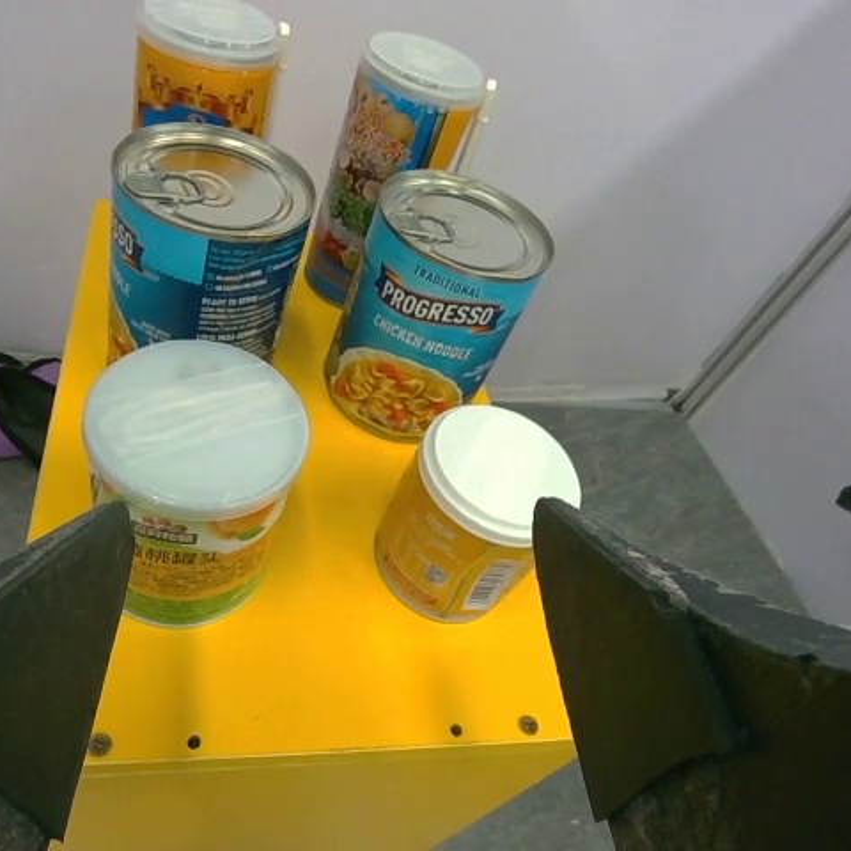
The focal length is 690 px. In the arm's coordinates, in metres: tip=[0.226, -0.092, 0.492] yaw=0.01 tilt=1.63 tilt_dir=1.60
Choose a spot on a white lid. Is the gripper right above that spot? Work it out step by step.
White lid: pixel (197, 433)
Going straight down, the gripper lands at: (239, 736)
Gap right in the picture ≈ -0.031 m
Gap up in the picture ≈ 0.065 m
Picture right, in the arm's axes = (cos(yaw), sin(yaw)) = (cos(0.01), sin(0.01)) = (1.000, 0.010)
Picture up, in the arm's axes = (-sin(yaw), cos(yaw)) = (-0.010, 1.000)
Move = gap right × picture right + gap up × picture up = -0.031 × (1.000, 0.010) + 0.065 × (-0.010, 1.000) = (-0.032, 0.065) m
New position = tip + move = (0.226, -0.092) + (-0.032, 0.065) = (0.194, -0.027) m
Distance to move = √((-0.032)² + 0.065²) = 0.072 m
Lined up (within 0.02 m)? 0.072 ≥ 0.02, so no
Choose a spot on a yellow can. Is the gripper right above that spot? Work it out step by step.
Yellow can: pixel (454, 550)
Going straight down, the gripper lands at: (239, 736)
Gap right in the picture ≈ 0.072 m
Gap up in the picture ≈ 0.059 m
Picture right, in the arm's axes = (cos(yaw), sin(yaw)) = (cos(0.01), sin(0.01)) = (1.000, 0.010)
Picture up, in the arm's axes = (-sin(yaw), cos(yaw)) = (-0.010, 1.000)
Move = gap right × picture right + gap up × picture up = 0.072 × (1.000, 0.010) + 0.059 × (-0.010, 1.000) = (0.071, 0.060) m
New position = tip + move = (0.226, -0.092) + (0.071, 0.060) = (0.297, -0.032) m
Distance to move = √(0.071² + 0.060²) = 0.093 m
Lined up (within 0.02 m)? 0.093 ≥ 0.02, so no
